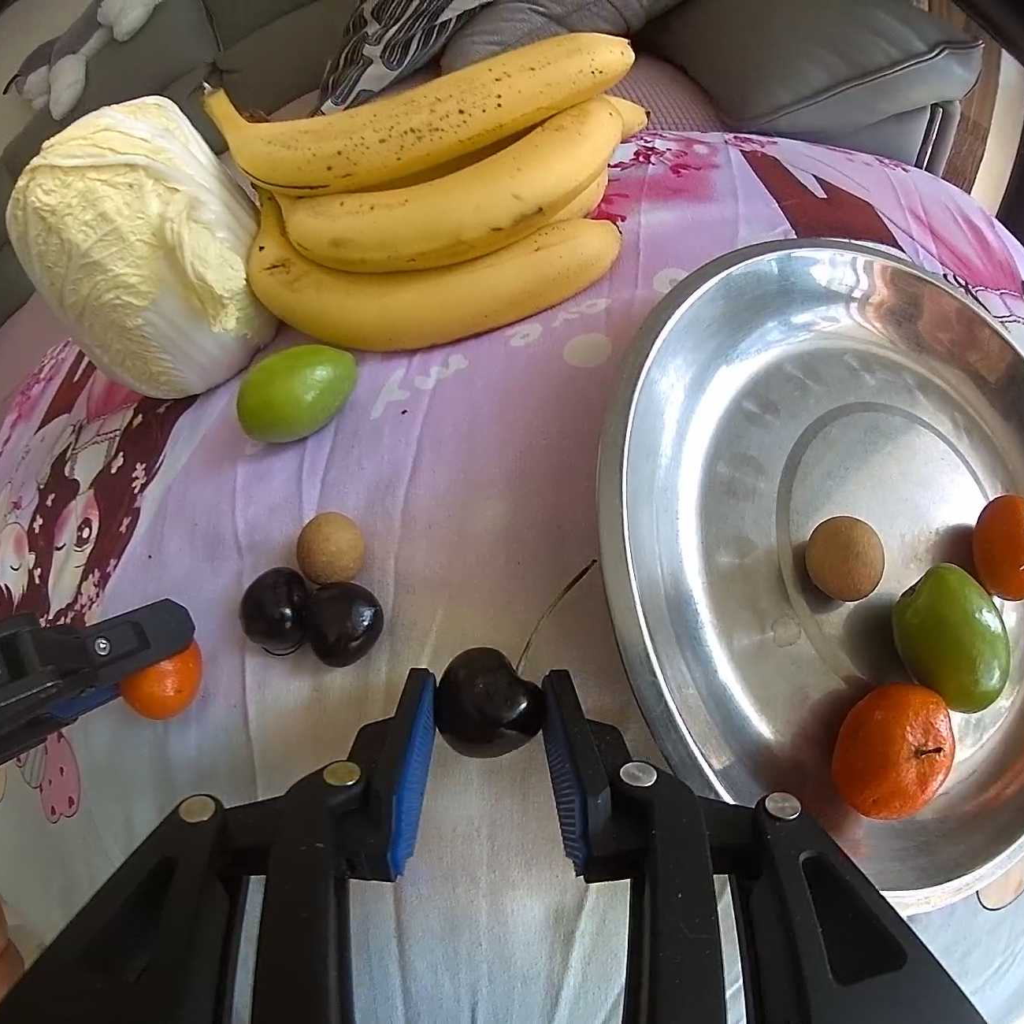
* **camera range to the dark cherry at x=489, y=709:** 10.6 cm
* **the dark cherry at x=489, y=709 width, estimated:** 2.6 cm
